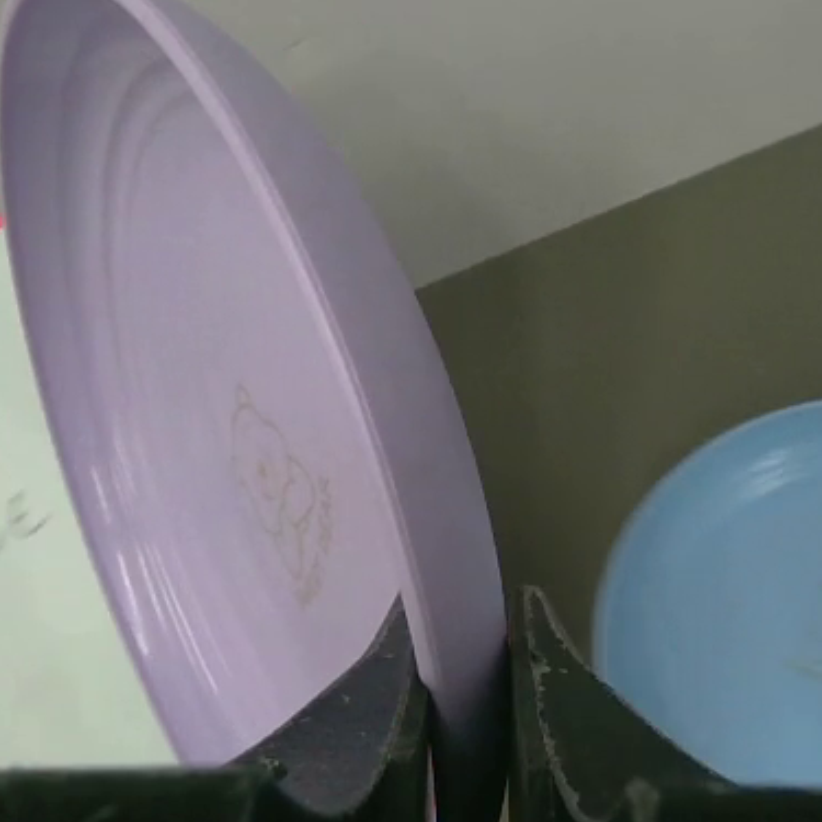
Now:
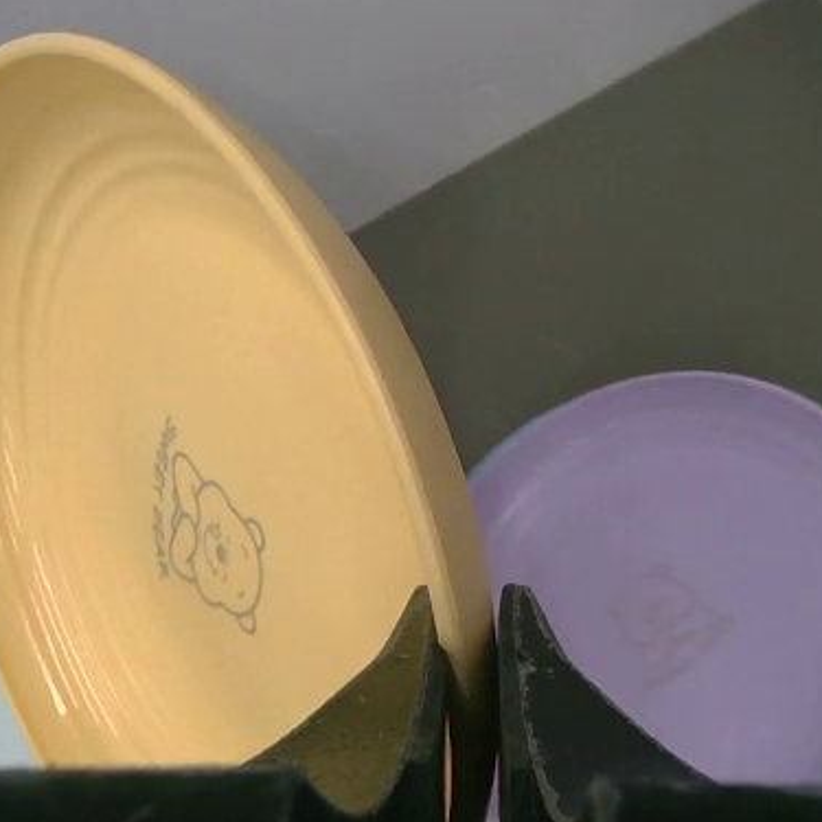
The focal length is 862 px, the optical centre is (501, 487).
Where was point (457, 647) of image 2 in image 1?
on the gripper
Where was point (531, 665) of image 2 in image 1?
on the gripper
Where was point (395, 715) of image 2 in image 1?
on the gripper
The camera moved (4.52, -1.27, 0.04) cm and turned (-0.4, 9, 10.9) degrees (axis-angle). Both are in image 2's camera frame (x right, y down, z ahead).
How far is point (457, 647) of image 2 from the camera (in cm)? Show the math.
Match in image 1: it moves with the camera, so can't triangulate
Depth ≈ 11.3 cm
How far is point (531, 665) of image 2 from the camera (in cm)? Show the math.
Match in image 1: it moves with the camera, so can't triangulate
Depth ≈ 10.4 cm
